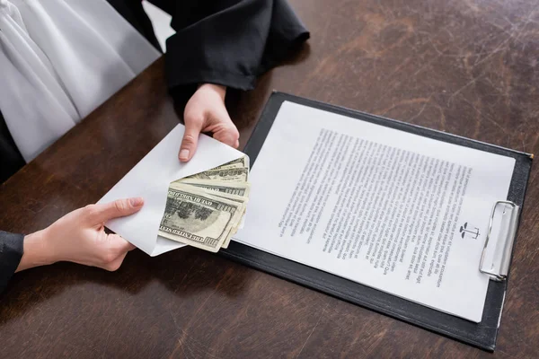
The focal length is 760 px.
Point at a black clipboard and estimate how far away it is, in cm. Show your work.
Location: (373, 294)
Edge pixels: (246, 152), (502, 297)
Apparent span = sqrt((502 - 246)^2 + (297 - 152)^2) = 294 px
True span: about 30.0 cm
Distance = focal length * true span / apparent span = 760 * 30.0 / 294 = 77.6 cm
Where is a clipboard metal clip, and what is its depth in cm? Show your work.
Location: (500, 242)
Edge pixels: (492, 278), (508, 201)
Apparent span = sqrt((508 - 492)^2 + (278 - 201)^2) = 79 px
True span: about 8.2 cm
Distance = focal length * true span / apparent span = 760 * 8.2 / 79 = 78.9 cm
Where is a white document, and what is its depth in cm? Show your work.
Location: (377, 207)
Edge pixels: (253, 167), (482, 242)
Apparent span = sqrt((482 - 253)^2 + (242 - 167)^2) = 241 px
True span: about 26.4 cm
Distance = focal length * true span / apparent span = 760 * 26.4 / 241 = 83.3 cm
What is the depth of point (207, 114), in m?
0.911
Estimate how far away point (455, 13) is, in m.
1.029
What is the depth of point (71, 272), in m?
0.821
